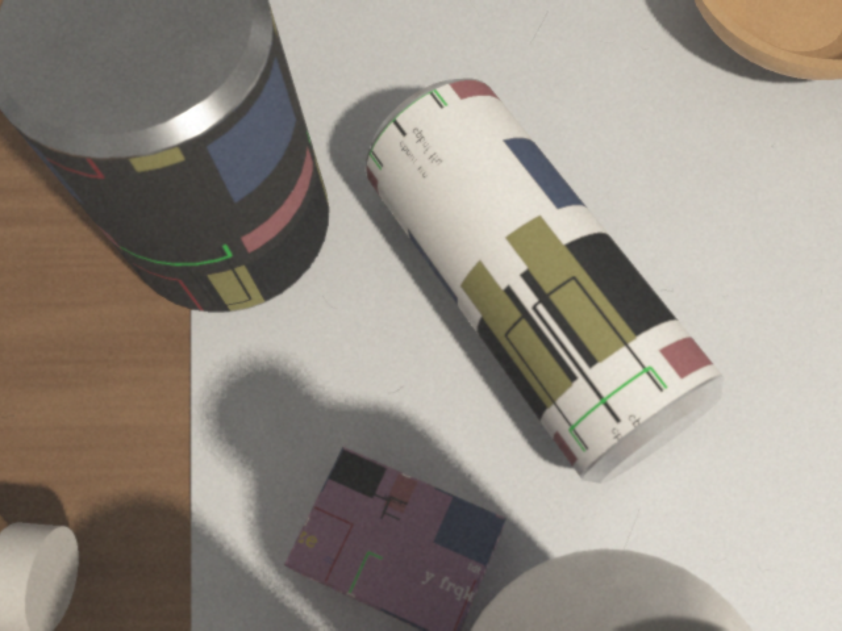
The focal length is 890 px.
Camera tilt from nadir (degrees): 22
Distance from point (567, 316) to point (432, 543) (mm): 79
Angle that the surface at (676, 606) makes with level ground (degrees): 64
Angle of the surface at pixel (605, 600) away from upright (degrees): 26
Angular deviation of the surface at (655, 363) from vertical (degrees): 80
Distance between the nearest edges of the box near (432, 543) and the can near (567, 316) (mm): 26
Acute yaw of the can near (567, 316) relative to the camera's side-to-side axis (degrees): 58
